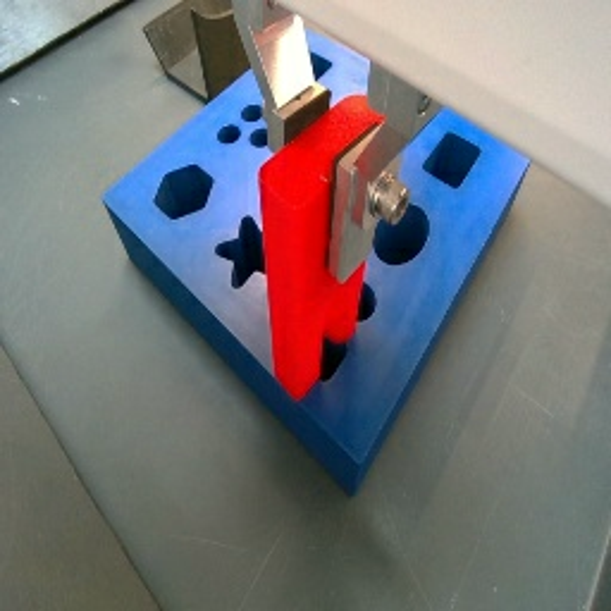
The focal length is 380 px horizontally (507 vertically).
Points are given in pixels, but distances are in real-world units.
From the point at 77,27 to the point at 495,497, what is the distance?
594 millimetres

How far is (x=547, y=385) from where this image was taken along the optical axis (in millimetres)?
247

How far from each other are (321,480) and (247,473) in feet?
0.15

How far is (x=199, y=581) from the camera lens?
206 mm

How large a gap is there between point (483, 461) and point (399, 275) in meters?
0.10

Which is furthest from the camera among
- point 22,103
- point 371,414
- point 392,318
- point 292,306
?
point 22,103

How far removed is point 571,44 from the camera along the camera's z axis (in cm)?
5.5

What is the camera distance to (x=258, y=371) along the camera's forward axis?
215 millimetres

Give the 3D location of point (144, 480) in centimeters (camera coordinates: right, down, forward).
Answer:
(-9.5, 8.0, 23.0)

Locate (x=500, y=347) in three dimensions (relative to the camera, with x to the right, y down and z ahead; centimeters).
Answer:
(14.2, 2.1, 26.1)

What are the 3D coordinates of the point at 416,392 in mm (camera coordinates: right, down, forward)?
(79, 42, 249)

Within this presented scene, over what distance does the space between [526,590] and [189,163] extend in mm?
295

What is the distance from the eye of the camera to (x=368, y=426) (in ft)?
0.62

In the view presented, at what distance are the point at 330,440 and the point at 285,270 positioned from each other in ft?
0.28

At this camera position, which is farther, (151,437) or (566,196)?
(566,196)

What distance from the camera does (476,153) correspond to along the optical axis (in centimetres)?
28.2

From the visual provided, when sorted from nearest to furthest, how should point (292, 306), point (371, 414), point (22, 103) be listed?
point (292, 306), point (371, 414), point (22, 103)

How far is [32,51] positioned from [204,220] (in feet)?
1.24

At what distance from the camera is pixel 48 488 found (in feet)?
0.69

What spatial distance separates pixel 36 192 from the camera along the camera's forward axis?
350 millimetres

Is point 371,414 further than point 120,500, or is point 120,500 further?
point 120,500

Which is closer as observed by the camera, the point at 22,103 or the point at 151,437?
the point at 151,437

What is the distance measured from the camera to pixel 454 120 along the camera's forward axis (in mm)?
294
